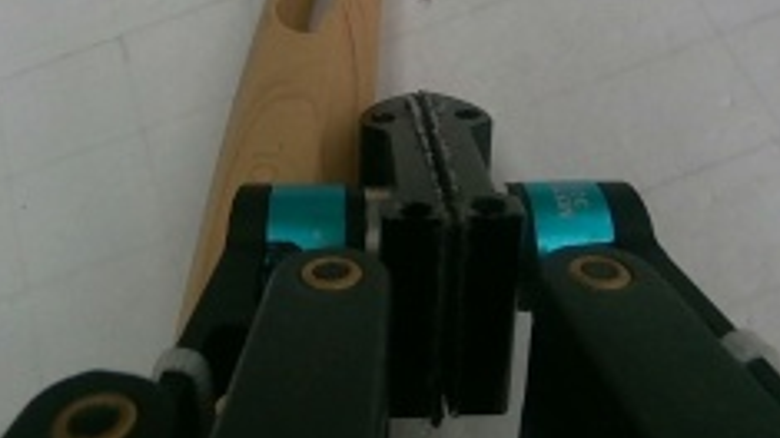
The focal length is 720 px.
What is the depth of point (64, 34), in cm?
13.1
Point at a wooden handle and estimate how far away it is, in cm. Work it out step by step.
Location: (303, 97)
Endpoints: (234, 103), (357, 133)
Size in the image = √((357 - 234)² + (133 - 103)²) = 127 px
Actual size ≈ 1.7 cm
Distance = focal length × actual size / size in the image = 720 × 1.7 / 127 = 9.6 cm
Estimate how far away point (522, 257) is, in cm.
7.5
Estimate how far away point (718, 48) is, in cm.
11.6
